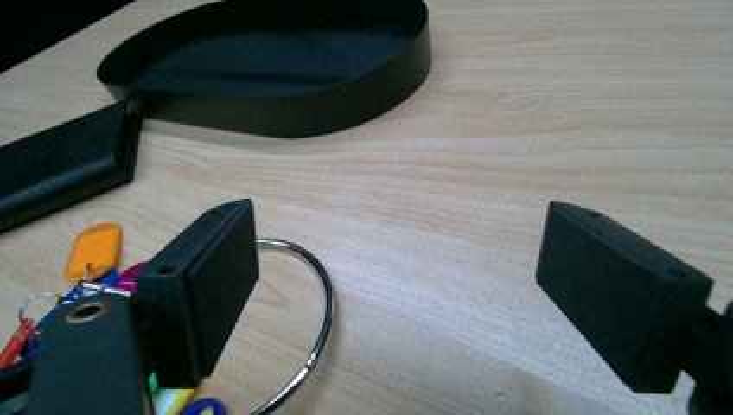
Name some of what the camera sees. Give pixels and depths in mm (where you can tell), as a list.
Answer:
- orange tag (94, 248): 191 mm
- ring (315, 286)
- tray wall (303, 104): 212 mm

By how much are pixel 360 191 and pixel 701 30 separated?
0.731 ft

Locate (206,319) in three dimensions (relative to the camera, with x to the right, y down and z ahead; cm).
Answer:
(-3.0, 2.1, 7.1)

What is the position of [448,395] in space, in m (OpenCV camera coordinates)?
(0.026, 0.059, 0.117)

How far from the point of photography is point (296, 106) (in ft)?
0.70

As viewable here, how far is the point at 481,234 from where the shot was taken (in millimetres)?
155

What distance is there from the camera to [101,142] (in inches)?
9.60

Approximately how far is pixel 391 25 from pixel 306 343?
260 millimetres

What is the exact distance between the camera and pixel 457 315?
134mm

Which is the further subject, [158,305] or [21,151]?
[21,151]

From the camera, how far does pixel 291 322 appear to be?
0.15 m

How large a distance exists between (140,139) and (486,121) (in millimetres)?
242

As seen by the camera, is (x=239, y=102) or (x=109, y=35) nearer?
(x=239, y=102)

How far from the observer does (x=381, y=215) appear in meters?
0.17

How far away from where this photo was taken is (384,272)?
153mm

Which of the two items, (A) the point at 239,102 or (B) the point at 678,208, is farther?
(A) the point at 239,102

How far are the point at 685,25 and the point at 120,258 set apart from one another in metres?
0.35

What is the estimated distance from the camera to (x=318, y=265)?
15.8 cm
